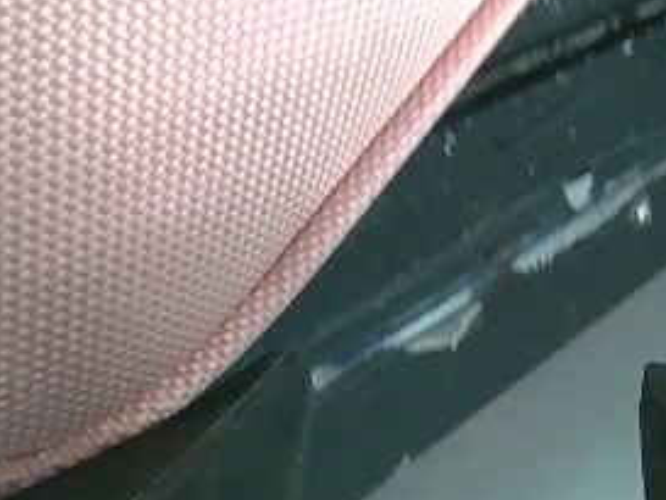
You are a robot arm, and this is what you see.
Q: Need to know if the spot at (535, 401) is further from the camera than the spot at (40, 418). Yes or no?
A: Yes.
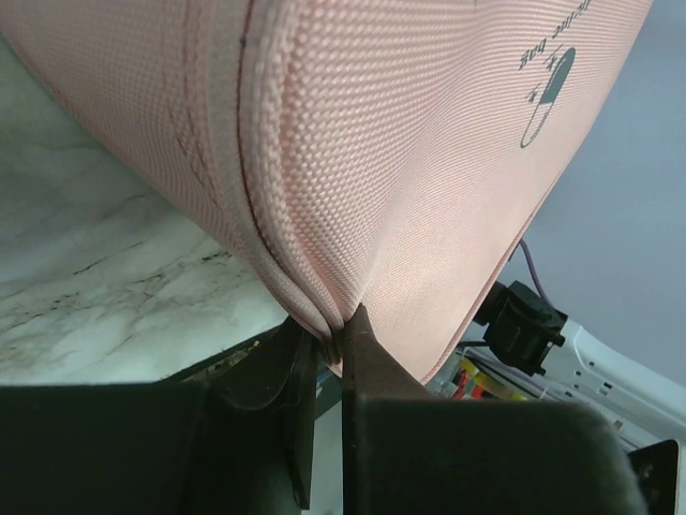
Q: Need to know if the spot at (127, 285) is further from the camera than the spot at (640, 70). Yes or no?
A: No.
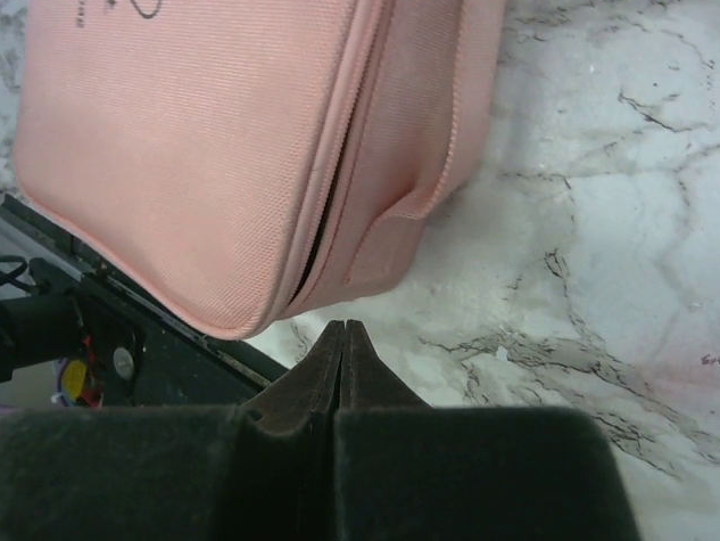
Q: Need to know if the spot at (124, 40) is further from the camera than the spot at (299, 93). Yes or no?
A: Yes.
